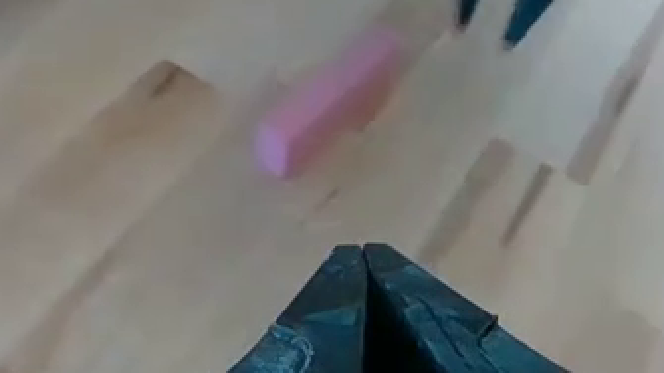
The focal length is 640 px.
width (the pink block)	2.8 cm.
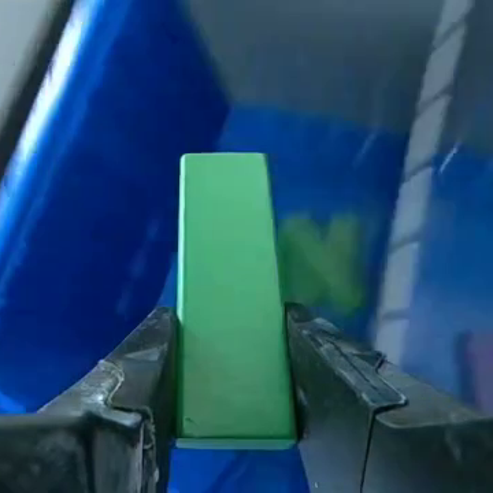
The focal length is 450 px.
width (the green block)	2.3 cm.
